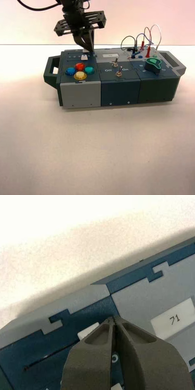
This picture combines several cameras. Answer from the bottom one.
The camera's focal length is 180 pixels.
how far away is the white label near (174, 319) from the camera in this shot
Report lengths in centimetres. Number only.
16.6

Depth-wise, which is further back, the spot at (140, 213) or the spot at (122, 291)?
spot at (140, 213)

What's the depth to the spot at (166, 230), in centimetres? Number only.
25.4

